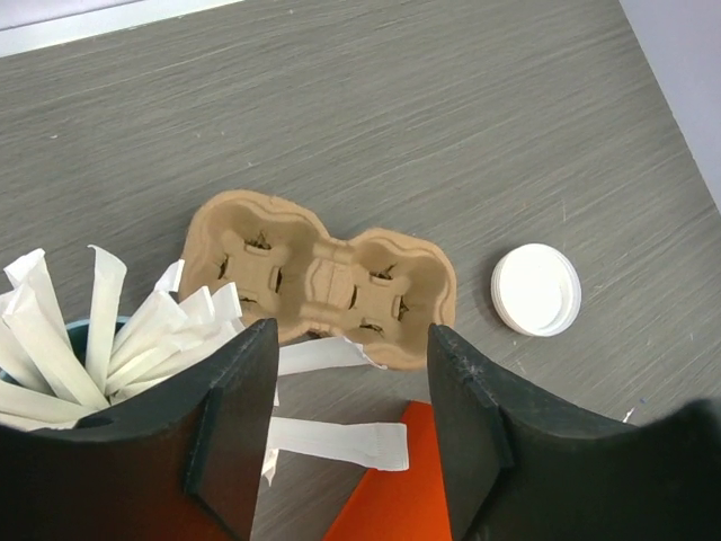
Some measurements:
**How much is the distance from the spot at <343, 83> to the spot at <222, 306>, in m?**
About 0.349 m

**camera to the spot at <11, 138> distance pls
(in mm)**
About 374 mm

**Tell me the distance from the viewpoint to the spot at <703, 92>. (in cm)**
About 61.8 cm

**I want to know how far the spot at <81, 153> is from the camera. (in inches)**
About 15.3 in

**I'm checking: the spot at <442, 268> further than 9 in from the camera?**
Yes

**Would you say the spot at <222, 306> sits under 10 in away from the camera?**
Yes

